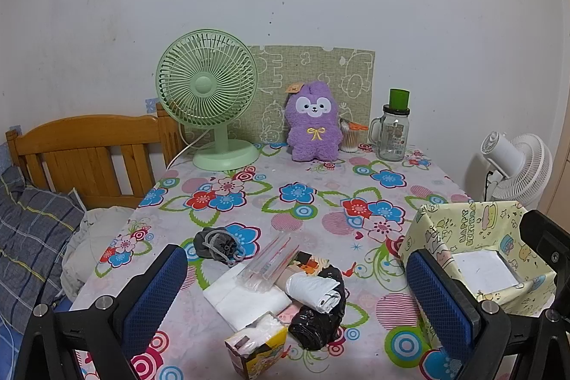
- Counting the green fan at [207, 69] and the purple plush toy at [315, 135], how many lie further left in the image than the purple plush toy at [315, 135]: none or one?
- one
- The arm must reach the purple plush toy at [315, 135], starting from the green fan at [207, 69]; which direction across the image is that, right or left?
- right
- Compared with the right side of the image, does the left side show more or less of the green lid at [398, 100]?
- less
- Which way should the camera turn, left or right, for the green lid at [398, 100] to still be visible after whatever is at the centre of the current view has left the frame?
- right
